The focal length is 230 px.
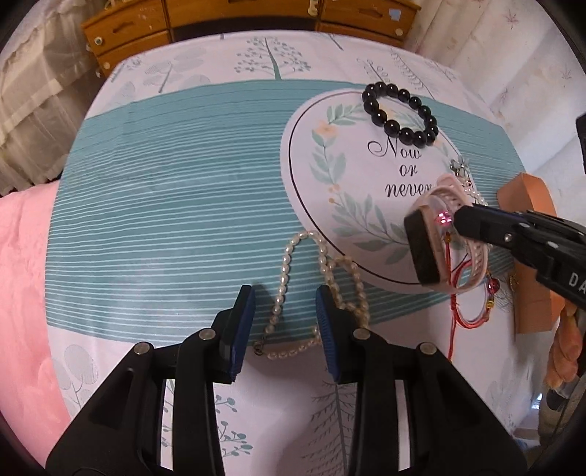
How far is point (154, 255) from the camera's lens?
0.132 meters

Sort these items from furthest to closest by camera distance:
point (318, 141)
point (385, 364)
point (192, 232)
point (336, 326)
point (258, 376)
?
point (318, 141)
point (192, 232)
point (258, 376)
point (336, 326)
point (385, 364)

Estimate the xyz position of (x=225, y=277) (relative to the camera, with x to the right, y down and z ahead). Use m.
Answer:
(-0.038, 0.029, 0.133)

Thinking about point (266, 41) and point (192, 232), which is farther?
point (266, 41)

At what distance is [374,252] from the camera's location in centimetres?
14.5

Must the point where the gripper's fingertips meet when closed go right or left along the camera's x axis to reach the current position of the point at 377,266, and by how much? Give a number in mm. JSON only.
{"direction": "right", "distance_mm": 61}

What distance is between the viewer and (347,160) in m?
0.167

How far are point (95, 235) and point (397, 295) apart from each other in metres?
0.233

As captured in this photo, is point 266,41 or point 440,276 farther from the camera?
point 266,41

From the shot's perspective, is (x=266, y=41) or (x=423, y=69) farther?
(x=423, y=69)

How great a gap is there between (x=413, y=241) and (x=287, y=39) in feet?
1.020

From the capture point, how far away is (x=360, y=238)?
14.8 centimetres

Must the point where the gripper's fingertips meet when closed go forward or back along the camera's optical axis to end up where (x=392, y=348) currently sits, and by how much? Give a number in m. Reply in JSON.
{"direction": "back", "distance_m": 0.059}

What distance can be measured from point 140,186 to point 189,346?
13.5 centimetres

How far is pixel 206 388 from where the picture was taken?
2.09 inches

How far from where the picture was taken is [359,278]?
13.9cm

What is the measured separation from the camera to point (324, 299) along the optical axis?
0.351 ft

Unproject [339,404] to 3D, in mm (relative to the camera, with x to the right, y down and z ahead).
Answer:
(34, 113, 111)

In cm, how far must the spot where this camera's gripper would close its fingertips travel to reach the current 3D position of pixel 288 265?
1.5

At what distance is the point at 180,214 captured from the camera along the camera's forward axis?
0.143 m

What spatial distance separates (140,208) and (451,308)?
9.91 inches

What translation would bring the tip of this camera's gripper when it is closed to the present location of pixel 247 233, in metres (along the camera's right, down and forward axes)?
(-0.025, -0.033, 0.012)

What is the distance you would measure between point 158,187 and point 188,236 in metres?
0.049

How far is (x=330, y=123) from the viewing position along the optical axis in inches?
7.06

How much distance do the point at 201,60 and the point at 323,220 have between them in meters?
0.249

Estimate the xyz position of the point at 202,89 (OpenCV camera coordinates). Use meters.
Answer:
(-0.086, -0.143, 0.185)

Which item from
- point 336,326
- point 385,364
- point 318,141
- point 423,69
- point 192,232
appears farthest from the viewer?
point 423,69
